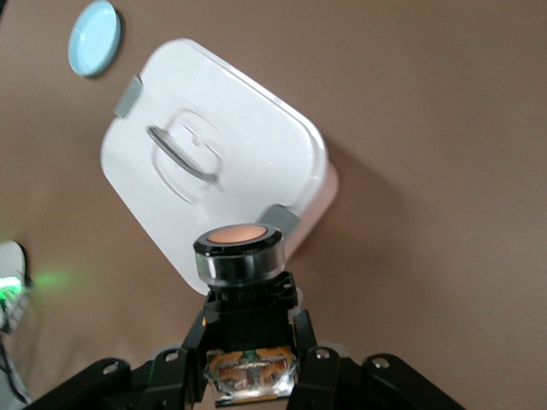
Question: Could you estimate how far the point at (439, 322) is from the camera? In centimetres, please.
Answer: 39.8 centimetres

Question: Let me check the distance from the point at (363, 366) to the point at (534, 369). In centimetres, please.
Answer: 36.7 centimetres

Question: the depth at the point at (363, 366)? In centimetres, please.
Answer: 10.8 centimetres

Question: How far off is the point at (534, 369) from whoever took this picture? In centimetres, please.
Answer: 35.1 centimetres

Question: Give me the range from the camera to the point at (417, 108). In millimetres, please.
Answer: 440 millimetres

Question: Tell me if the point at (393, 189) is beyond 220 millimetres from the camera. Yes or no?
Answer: yes

